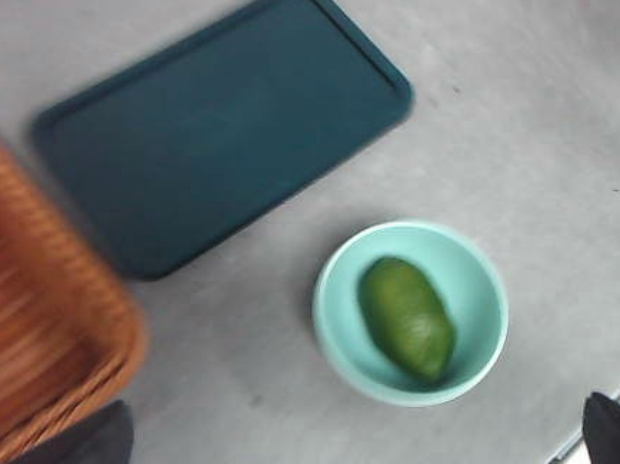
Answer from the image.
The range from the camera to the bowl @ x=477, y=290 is 42 cm.
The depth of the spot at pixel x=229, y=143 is 51 cm.
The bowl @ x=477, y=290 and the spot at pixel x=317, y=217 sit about 13 cm from each other.
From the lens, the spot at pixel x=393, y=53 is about 55 cm away.
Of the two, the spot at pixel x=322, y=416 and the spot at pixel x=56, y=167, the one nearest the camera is the spot at pixel x=322, y=416.
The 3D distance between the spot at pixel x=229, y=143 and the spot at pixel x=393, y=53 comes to 16 cm.
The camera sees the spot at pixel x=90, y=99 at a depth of 52 cm.
